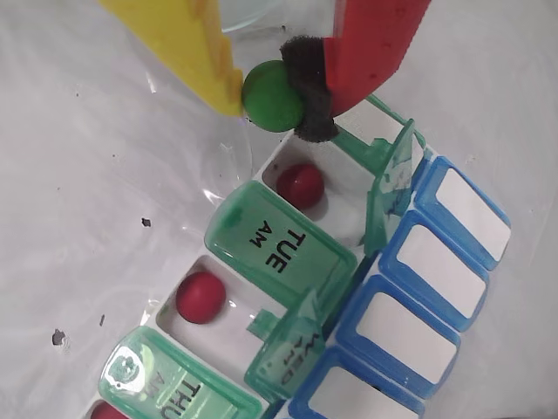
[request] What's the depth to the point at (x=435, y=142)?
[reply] 0.151 m
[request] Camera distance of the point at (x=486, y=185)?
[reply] 0.141 m
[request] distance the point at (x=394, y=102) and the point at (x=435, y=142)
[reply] 0.041 m
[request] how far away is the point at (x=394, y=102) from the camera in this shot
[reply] 0.160 m
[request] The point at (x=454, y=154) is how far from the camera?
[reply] 0.147 m
